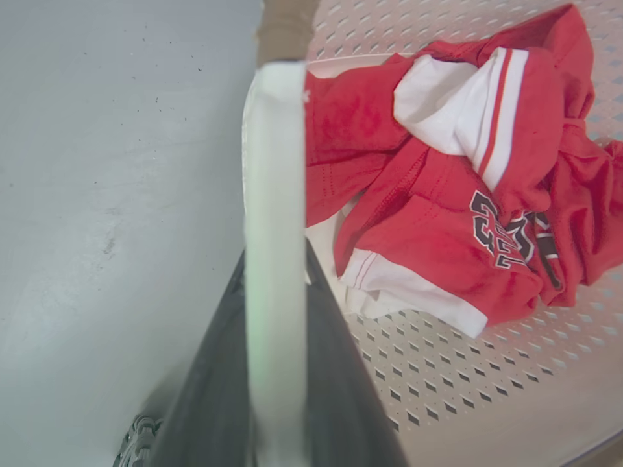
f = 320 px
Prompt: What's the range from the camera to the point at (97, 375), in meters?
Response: 0.385 m

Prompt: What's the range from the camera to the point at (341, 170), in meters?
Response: 0.234 m

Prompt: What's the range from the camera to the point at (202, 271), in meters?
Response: 0.384 m

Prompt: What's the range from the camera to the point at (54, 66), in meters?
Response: 0.299 m

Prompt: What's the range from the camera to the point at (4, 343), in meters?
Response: 0.345 m

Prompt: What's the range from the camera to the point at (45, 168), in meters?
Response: 0.319 m

